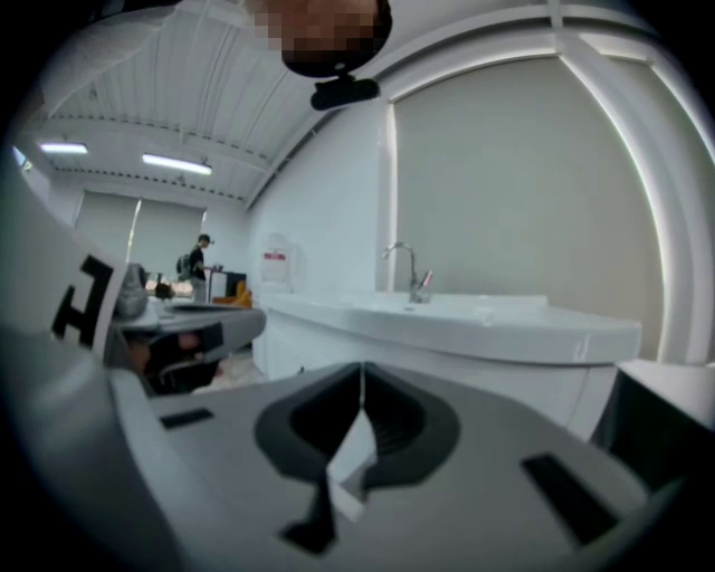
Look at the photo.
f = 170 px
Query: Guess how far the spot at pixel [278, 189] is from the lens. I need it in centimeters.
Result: 223.3 centimeters
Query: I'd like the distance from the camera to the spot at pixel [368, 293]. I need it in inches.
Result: 36.7 inches
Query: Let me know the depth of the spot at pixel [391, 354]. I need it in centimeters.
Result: 28.0 centimeters
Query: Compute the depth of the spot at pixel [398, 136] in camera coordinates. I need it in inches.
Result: 41.3 inches
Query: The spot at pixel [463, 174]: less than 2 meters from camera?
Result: yes
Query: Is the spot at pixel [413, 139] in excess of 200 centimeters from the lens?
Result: no
